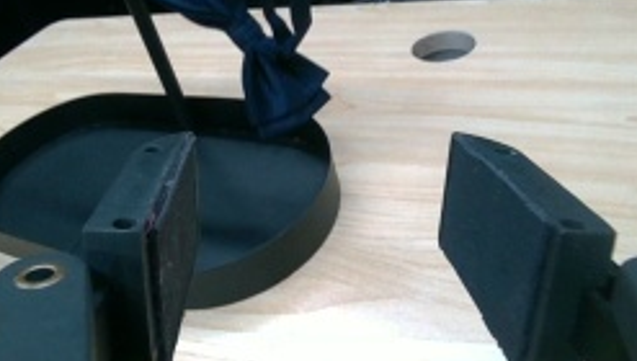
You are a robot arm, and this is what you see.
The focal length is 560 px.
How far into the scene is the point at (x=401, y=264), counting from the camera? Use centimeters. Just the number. 29.3
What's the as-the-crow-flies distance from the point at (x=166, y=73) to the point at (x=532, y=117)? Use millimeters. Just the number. 245
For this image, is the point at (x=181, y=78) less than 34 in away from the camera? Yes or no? yes
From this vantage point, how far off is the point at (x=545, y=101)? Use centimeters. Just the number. 37.0
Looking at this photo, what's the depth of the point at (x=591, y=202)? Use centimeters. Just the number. 29.8
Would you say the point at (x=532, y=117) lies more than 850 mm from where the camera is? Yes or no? no
